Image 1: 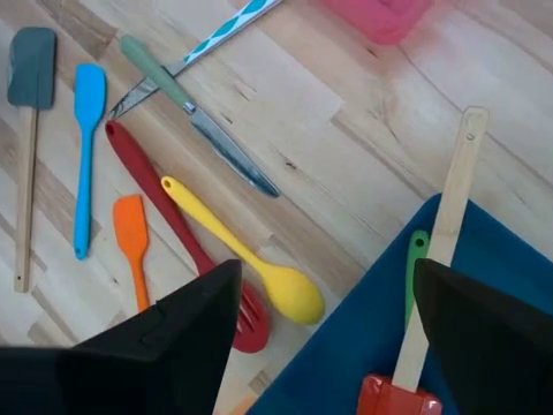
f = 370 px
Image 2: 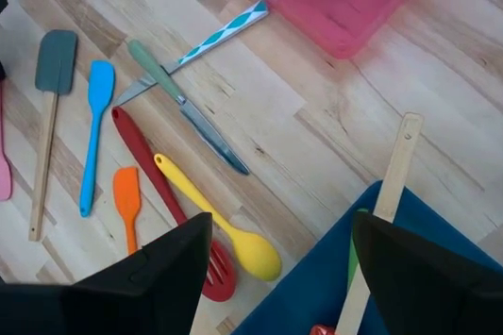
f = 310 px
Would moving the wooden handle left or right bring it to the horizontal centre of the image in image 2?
right

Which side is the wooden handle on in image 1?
left

